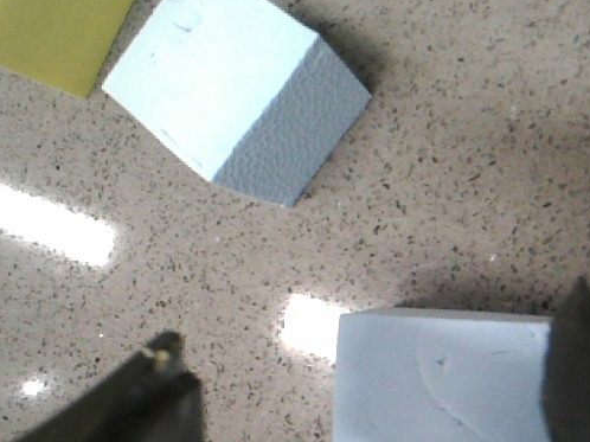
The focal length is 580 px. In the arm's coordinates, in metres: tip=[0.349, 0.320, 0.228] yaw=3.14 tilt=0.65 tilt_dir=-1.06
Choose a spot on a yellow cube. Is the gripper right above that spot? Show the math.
Yellow cube: at (55, 7)
Where the gripper would land: (429, 357)
Error right in the image ≈ -0.160 m
Error up in the image ≈ 0.147 m
Image right, in the arm's axes = (cos(yaw), sin(yaw)) = (cos(3.14), sin(3.14)) = (-1.000, 0.002)
Image up, in the arm's axes = (-sin(yaw), cos(yaw)) = (-0.002, -1.000)
Move = error right × image right + error up × image up = -0.160 × (-1.000, 0.002) + 0.147 × (-0.002, -1.000) = (0.160, -0.147) m
New position = tip + move = (0.349, 0.320) + (0.160, -0.147) = (0.509, 0.173) m
Distance to move = √(0.160² + (-0.147)²) = 0.217 m
Lined up (within 0.02 m)? 0.217 ≥ 0.02, so no
